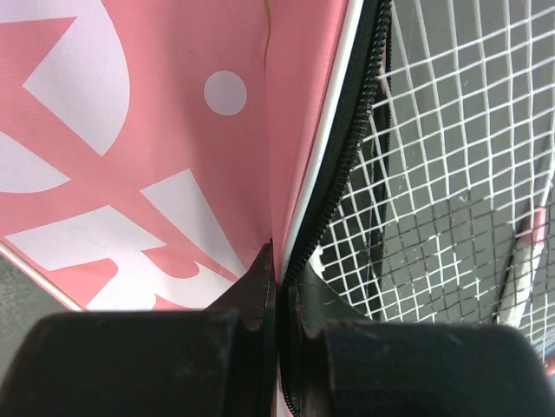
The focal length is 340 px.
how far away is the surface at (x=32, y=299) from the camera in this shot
0.186m
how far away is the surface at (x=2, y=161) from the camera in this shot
0.160m
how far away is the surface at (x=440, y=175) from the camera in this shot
0.294m
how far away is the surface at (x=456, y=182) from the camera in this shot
0.306m
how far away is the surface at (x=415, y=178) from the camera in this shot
0.284m
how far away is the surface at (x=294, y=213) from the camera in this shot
0.105m
